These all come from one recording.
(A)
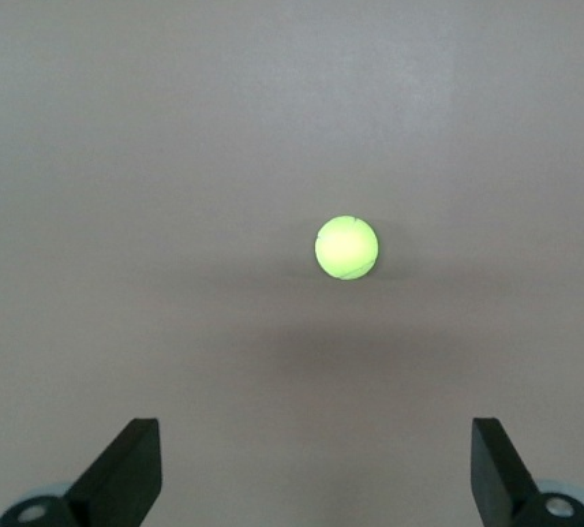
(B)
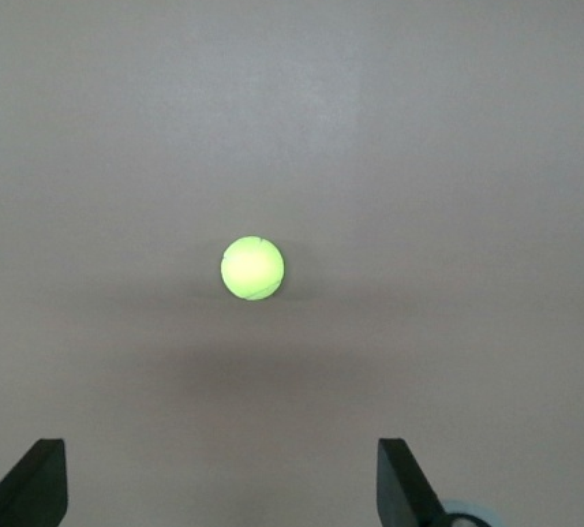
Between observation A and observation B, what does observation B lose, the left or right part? left
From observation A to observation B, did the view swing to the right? yes
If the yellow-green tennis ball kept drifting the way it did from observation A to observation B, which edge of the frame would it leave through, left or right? left
